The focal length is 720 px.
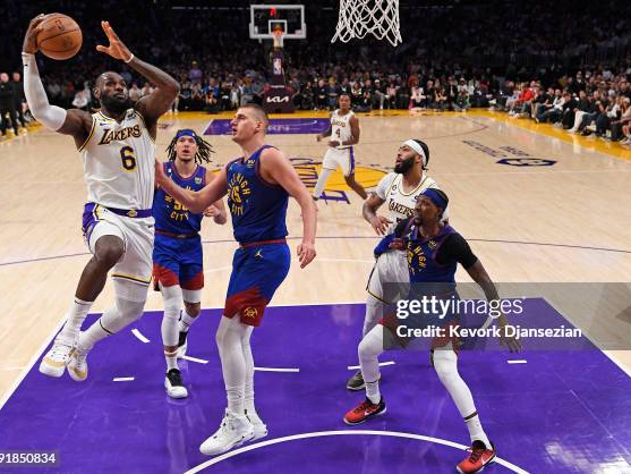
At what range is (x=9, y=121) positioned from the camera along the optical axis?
24.1 meters

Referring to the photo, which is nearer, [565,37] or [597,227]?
[597,227]

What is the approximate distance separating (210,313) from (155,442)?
8.02 ft

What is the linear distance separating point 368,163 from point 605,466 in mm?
12012

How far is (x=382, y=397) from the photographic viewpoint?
507 cm

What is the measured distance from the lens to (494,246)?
30.2 ft

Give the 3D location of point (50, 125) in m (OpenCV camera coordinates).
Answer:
(-1.61, -0.68, 4.38)

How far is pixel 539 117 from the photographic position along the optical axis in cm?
2351

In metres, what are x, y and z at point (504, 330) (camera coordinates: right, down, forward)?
(1.14, 0.56, 4.33)

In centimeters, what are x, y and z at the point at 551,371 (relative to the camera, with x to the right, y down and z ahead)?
(182, 104, 555)

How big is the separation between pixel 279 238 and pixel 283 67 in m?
25.0

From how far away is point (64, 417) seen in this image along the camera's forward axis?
193 inches

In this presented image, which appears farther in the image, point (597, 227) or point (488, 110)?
point (488, 110)

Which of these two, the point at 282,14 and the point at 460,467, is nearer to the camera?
the point at 460,467

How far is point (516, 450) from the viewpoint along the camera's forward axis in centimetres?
444

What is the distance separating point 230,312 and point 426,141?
1614 cm

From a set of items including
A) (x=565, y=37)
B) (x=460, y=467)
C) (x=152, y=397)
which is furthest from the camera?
(x=565, y=37)

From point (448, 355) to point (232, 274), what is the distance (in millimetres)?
1430

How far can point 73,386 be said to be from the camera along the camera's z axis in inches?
214

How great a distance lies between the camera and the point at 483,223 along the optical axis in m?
10.5

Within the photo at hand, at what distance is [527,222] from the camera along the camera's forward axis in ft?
34.5

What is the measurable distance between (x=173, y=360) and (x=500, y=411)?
2.38 meters

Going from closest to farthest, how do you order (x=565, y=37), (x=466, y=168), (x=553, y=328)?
(x=553, y=328), (x=466, y=168), (x=565, y=37)
